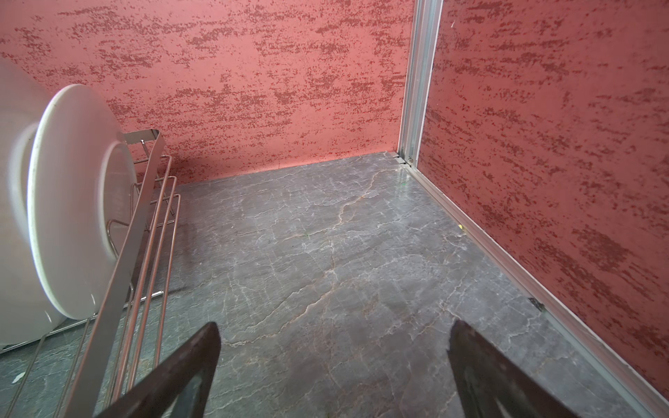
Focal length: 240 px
the round white plate at 82,177 horizontal offset from tool tip:
Left 0.161m.
Wrist-cam up/down from the gripper's centerline toward the round white plate at 82,177:
Up.
